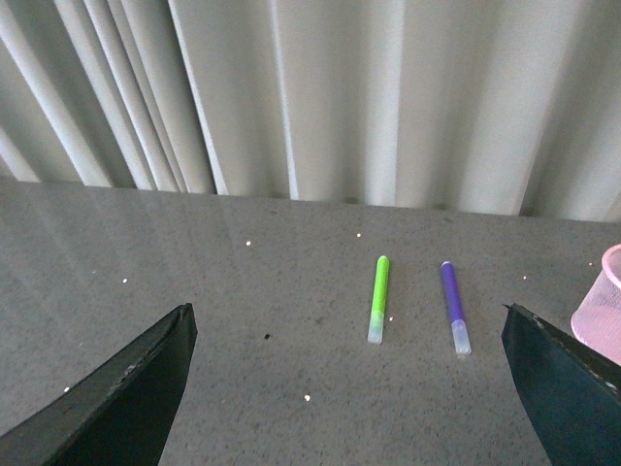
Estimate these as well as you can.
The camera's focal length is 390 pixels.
Input: Report the depth value at pixel (223, 277). (in inches)
Output: 21.1 inches
Input: Range to pixel (297, 269)? (in inches)
Output: 21.1 inches
Input: How far away does pixel (77, 128) sit from the point where this was shot? (in inches)
Output: 26.9 inches
